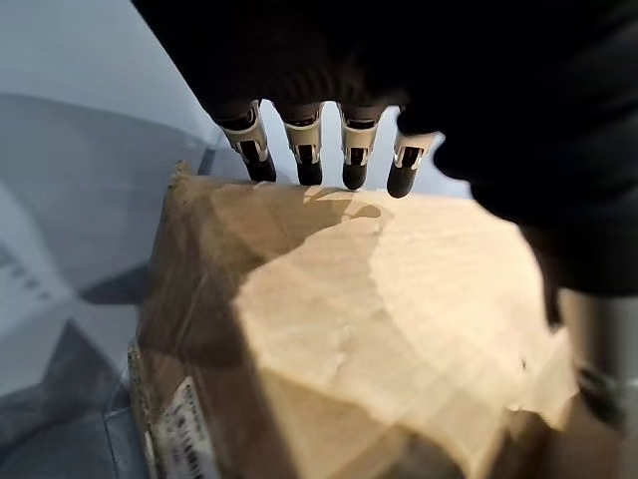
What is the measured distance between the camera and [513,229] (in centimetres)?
23.4

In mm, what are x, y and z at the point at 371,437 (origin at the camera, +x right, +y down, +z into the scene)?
(15, 58, 100)

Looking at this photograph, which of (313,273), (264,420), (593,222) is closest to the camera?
(593,222)

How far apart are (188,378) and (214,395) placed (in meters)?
0.02

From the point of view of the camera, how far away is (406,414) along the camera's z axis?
0.11 m

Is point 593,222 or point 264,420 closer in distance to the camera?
point 593,222

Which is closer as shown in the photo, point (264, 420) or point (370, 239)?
point (264, 420)

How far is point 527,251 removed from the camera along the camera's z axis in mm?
224

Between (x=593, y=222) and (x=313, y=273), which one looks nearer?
(x=593, y=222)

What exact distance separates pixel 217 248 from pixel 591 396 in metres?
0.14

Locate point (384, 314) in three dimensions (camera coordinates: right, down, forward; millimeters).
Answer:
(25, 24, 133)

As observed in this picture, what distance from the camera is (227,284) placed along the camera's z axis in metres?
0.11

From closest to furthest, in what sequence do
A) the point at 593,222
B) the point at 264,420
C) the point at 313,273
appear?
1. the point at 593,222
2. the point at 264,420
3. the point at 313,273

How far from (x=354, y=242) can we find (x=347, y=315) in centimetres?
3.4

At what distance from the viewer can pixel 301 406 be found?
0.10 m

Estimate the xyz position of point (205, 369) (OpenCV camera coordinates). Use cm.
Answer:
(-4.4, 4.1, 11.4)

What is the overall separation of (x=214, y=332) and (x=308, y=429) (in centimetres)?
4.5

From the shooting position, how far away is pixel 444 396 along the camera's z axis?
12.4 cm

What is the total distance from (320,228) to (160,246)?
0.08 metres

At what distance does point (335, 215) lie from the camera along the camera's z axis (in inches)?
5.73

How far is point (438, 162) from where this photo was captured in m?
0.07

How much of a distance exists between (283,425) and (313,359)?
0.02 metres

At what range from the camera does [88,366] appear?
0.638 ft
